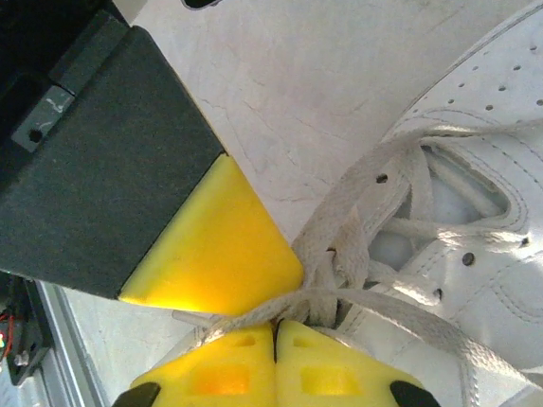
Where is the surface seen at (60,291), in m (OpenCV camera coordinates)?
(-0.204, 0.085, 0.356)

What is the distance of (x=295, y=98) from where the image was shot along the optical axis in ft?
0.76

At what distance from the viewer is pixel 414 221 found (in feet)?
0.34

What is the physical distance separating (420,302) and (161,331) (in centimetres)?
21.3

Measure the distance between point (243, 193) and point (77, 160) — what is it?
0.105 feet

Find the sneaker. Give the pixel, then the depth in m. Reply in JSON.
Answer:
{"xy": [501, 191], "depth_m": 0.099}

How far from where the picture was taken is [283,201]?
0.22m

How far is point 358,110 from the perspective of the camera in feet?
0.67

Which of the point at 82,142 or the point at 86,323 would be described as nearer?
the point at 82,142

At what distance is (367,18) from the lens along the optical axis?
21.0cm

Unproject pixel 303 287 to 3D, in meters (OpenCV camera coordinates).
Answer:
(0.008, 0.022, 0.096)

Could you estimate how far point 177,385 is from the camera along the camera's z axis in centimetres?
6.3

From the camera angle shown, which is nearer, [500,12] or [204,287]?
[204,287]

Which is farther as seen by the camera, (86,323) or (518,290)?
(86,323)

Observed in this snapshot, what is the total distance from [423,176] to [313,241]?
37 millimetres

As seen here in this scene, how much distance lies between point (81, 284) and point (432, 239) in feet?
0.28

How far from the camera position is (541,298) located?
0.10 meters

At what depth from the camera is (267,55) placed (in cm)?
24.9
